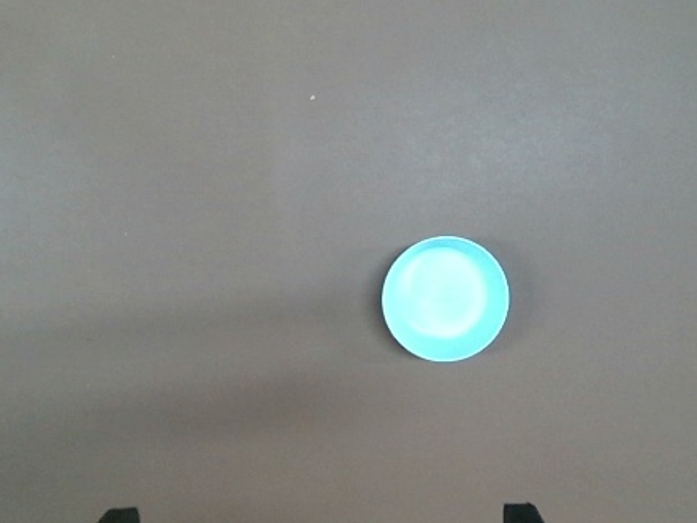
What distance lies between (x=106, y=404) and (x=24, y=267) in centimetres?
16.6

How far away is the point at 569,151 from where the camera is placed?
1.970 ft

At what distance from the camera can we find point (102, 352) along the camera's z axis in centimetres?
64.2

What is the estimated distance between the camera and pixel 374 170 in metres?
0.612

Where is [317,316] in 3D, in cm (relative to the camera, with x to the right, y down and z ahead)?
(-3.1, 5.6, 62.7)

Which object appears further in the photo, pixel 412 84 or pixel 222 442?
pixel 222 442

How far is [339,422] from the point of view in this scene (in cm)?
63.5

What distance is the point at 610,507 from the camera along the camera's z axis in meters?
0.627

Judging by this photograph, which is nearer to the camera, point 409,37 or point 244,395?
point 409,37

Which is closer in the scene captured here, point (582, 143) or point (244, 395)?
point (582, 143)

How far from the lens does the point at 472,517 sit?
2.087ft

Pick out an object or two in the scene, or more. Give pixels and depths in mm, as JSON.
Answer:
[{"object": "blue bowl", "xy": [444, 298], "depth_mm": 608}]

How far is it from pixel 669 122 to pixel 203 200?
0.464 meters

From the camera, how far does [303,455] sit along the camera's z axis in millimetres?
640

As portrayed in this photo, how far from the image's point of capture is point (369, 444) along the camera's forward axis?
63.6cm

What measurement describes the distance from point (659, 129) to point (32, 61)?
0.620 meters

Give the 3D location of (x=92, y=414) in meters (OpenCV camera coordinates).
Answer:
(-0.272, 0.163, 0.648)

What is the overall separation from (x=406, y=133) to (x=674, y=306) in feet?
1.053
